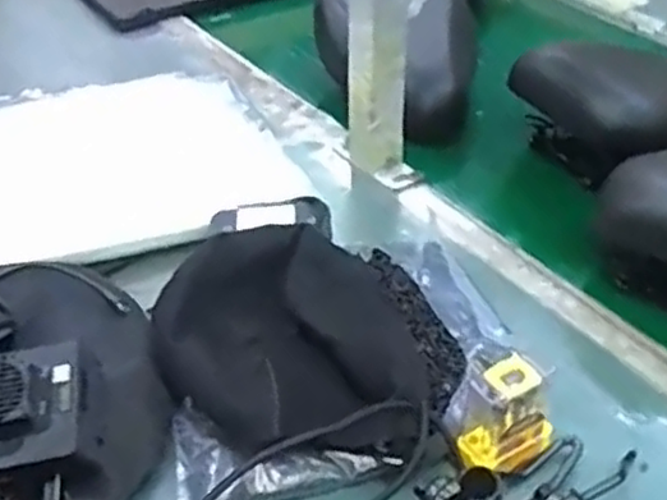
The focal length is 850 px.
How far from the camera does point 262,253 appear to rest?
0.672m

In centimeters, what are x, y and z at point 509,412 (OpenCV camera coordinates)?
(11.5, 10.6, 55.3)

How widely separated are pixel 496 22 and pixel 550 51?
0.406 meters

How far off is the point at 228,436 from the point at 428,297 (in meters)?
0.204

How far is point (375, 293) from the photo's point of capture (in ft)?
2.041

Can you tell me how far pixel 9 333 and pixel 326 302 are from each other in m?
0.225

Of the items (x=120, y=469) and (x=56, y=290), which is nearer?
(x=120, y=469)

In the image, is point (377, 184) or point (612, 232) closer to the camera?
point (612, 232)

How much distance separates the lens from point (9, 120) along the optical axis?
94.7 cm

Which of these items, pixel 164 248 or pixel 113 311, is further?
pixel 164 248

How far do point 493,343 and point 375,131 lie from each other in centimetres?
27.8

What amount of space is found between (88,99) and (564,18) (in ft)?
2.216

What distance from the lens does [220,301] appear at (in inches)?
25.29

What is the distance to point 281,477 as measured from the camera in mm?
565

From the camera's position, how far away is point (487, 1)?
4.122 ft

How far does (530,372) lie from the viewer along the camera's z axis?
0.549 meters

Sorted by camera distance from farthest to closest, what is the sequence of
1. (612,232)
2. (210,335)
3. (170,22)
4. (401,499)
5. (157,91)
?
1. (170,22)
2. (157,91)
3. (612,232)
4. (210,335)
5. (401,499)

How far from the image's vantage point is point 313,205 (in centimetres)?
75.4

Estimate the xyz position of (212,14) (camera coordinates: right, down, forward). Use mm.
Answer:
(-168, -328, 1204)

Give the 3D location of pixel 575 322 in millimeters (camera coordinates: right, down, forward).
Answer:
(201, 60, 699)

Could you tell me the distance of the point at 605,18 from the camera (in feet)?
3.983

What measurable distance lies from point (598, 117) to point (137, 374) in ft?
1.622

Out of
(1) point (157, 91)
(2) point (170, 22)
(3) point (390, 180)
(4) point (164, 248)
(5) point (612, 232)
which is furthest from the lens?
(2) point (170, 22)
